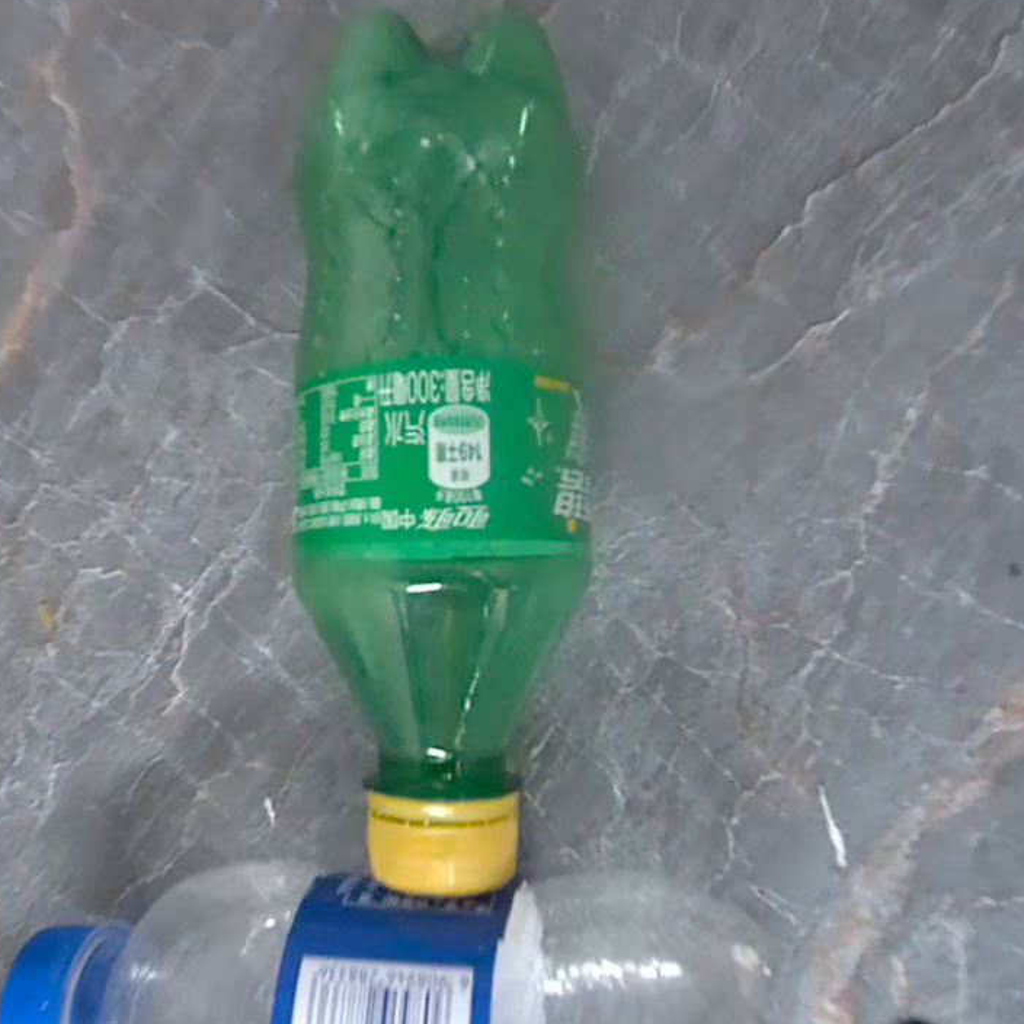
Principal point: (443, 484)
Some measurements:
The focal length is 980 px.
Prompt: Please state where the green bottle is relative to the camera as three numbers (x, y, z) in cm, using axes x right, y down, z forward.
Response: (0.8, 0.3, 17.5)

